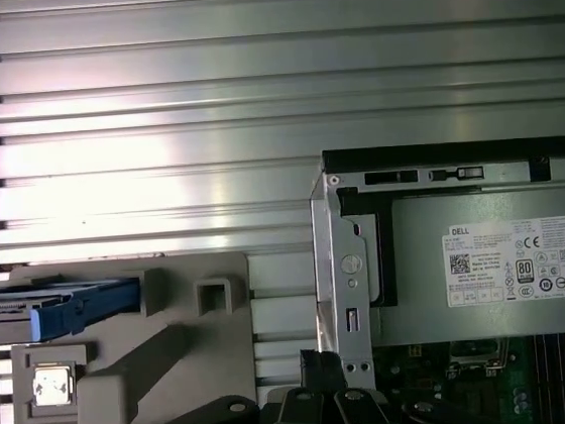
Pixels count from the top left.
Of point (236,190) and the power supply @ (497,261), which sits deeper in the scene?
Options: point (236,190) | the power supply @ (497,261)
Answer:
point (236,190)
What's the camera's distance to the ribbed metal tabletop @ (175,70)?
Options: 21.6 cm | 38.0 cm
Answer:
38.0 cm
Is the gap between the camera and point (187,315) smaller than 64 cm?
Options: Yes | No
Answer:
Yes
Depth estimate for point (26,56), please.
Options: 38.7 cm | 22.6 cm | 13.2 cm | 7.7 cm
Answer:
38.7 cm
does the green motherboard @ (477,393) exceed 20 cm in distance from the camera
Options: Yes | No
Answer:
Yes
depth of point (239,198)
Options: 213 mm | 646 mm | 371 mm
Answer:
371 mm
